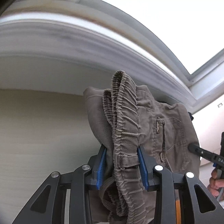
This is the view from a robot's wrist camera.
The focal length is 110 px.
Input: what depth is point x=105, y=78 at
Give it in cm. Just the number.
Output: 27.0
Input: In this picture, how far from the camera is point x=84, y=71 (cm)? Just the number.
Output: 23.2
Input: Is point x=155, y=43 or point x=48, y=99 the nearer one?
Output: point x=48, y=99
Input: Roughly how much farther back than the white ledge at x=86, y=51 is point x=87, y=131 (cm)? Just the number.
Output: 8.4
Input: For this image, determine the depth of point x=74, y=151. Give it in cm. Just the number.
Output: 21.4
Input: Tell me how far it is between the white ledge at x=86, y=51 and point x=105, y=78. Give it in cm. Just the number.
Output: 10.4
